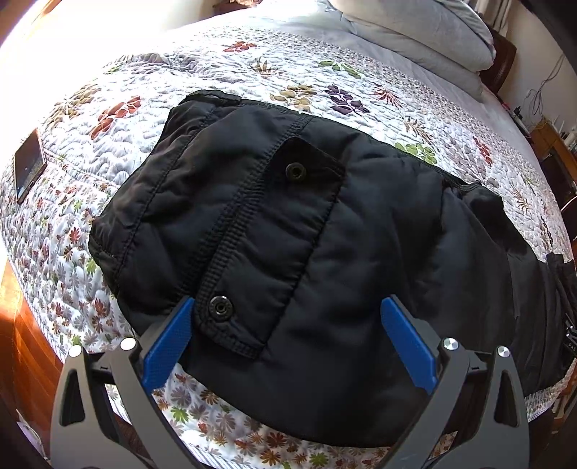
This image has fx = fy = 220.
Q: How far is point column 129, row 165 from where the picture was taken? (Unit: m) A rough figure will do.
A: 0.15
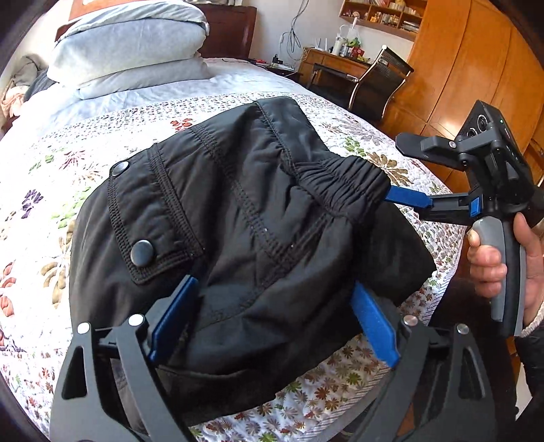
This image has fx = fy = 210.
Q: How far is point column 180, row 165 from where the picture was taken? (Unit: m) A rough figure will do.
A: 0.13
